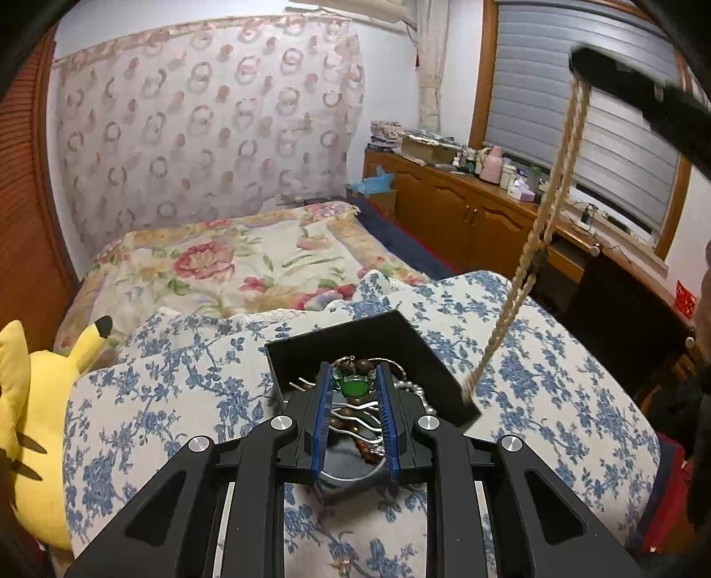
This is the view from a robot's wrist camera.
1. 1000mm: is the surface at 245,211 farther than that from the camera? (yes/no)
Yes.
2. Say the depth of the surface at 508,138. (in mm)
~1411mm.
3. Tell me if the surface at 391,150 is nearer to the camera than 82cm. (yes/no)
No.
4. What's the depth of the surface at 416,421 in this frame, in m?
~0.079m.
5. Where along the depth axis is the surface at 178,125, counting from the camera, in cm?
~122.5cm.
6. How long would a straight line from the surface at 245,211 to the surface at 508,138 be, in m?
~1.975m.
